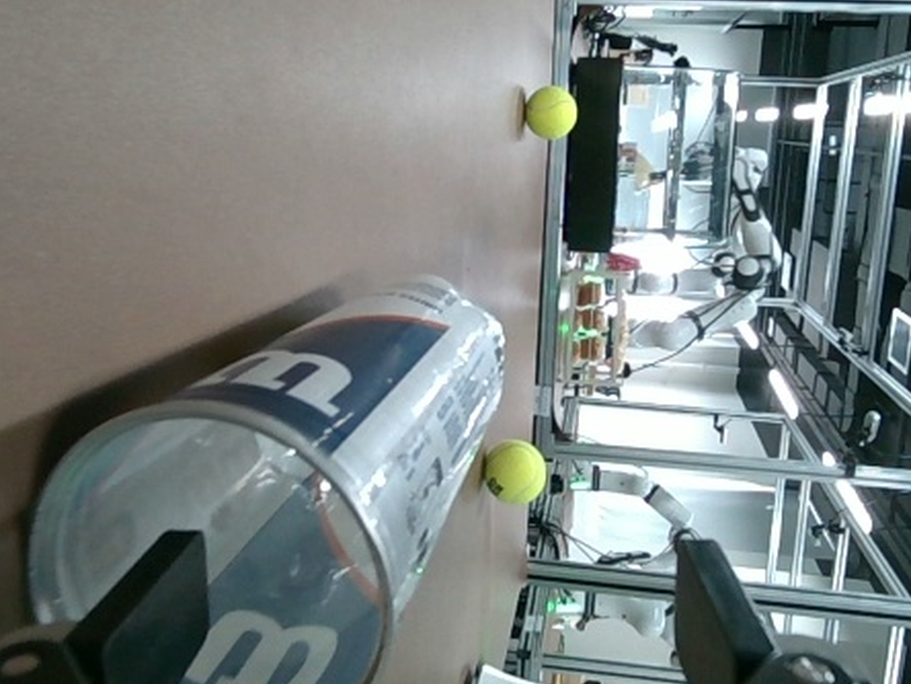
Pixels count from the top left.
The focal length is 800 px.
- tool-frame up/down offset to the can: up 0.026 m
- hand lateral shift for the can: left 0.026 m
